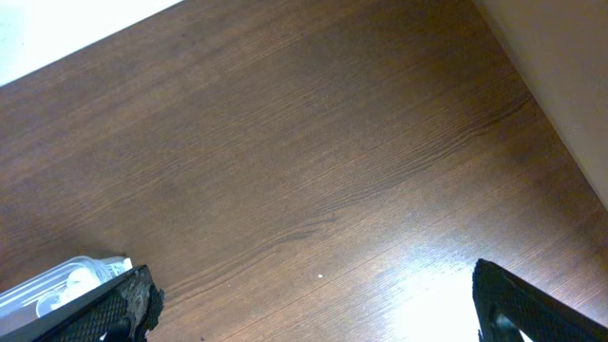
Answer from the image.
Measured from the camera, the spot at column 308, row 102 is 480 mm away.
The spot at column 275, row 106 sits 477 mm from the camera.
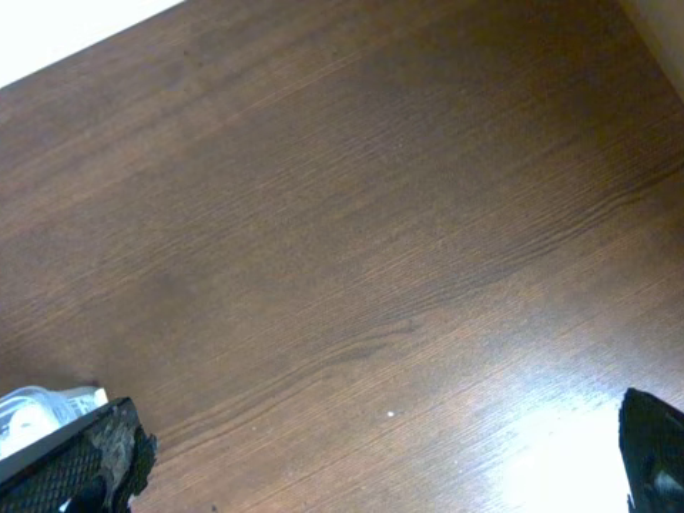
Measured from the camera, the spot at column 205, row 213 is 472 mm away.
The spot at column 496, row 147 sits 478 mm from the camera.
